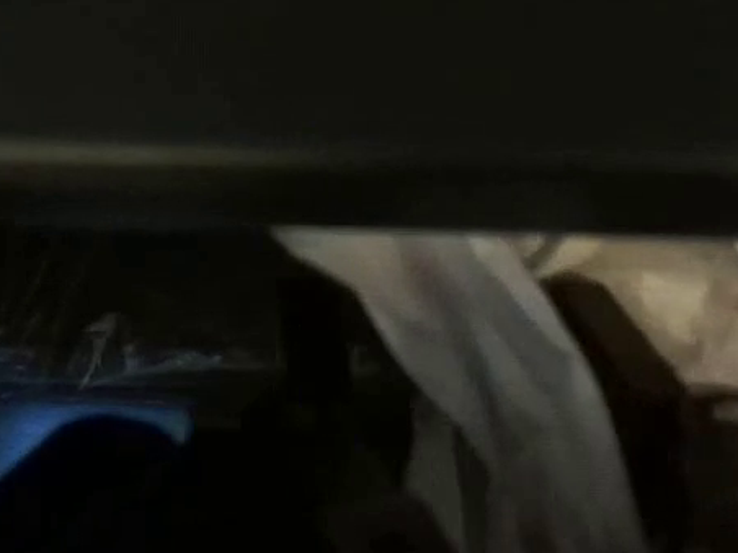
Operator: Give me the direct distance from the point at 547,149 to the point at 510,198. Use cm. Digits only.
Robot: 0.6
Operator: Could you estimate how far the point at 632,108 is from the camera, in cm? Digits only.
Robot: 8.5
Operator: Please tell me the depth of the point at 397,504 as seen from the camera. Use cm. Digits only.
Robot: 10.6
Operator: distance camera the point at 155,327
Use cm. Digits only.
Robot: 46.7
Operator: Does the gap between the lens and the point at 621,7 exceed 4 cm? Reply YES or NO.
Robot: YES.
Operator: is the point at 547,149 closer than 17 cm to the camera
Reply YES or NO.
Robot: YES.
